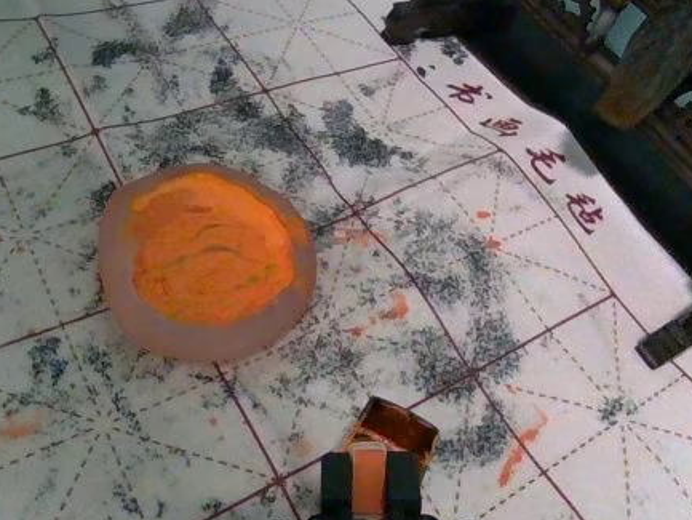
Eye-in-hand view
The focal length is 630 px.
Query: Given 25in, is pixel column 552, row 64 nearer the camera than that? True or false?
Result: True
Query: Is the box at column 406, row 428 less than 20in out from the lens? True or false?
Result: True
Query: What's the camera depth reading for the block at column 368, row 468? Give it in inches. Round it. Tell me briefly.
Result: Somewhere near 6in.
Query: Find which of pixel column 53, row 277 and pixel column 465, row 96 lies farther from the camera. Tell me briefly.
Result: That would be pixel column 465, row 96.
Query: I want to know how far the block at column 368, row 468 is from the box at column 406, row 428. Give it in inches. Round it. Tell me briefly.
Result: They're about 3in apart.
Query: What's the distance to pixel column 478, row 68 from the camera position? Give it in inches. Round it. Tell me briefly.
Result: It's about 16in away.
